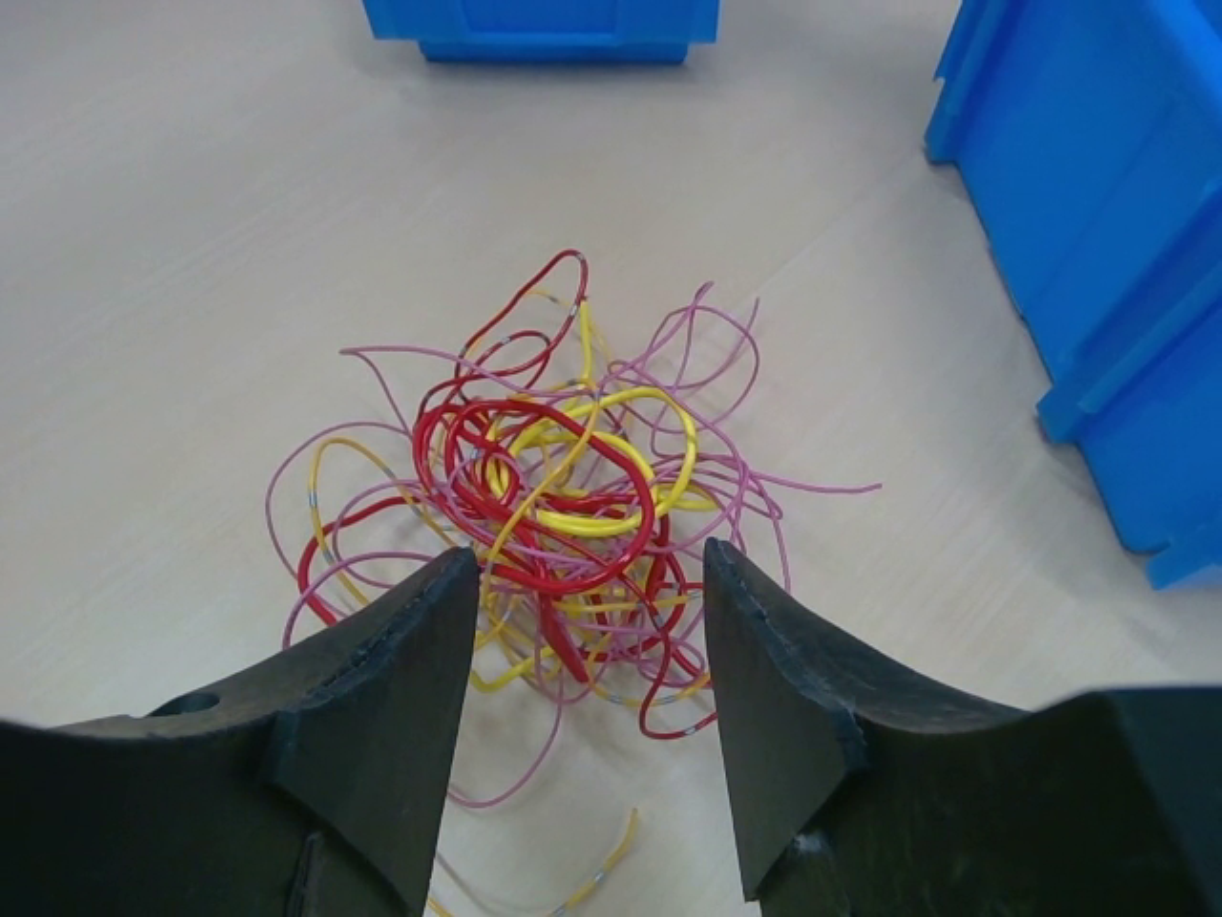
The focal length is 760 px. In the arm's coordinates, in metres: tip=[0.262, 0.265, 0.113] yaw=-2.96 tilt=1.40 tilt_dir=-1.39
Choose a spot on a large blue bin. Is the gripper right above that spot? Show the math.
Large blue bin: pixel (1110, 230)
Spot straight below the gripper: (607, 678)
Offset right in the picture ≈ 0.154 m
Offset up in the picture ≈ 0.114 m
Picture right, in the arm's axes = (cos(yaw), sin(yaw)) = (cos(-2.96), sin(-2.96)) = (-0.984, -0.181)
Picture up, in the arm's axes = (-sin(yaw), cos(yaw)) = (0.181, -0.984)
Move = offset right · picture right + offset up · picture up = 0.154 · (-0.984, -0.181) + 0.114 · (0.181, -0.984) = (-0.131, -0.140) m
Target = tip + move = (0.262, 0.265) + (-0.131, -0.140) = (0.131, 0.125) m
Length of the move = √((-0.131)² + (-0.140)²) = 0.192 m
Lined up (within 0.02 m)? 0.192 ≥ 0.02, so no
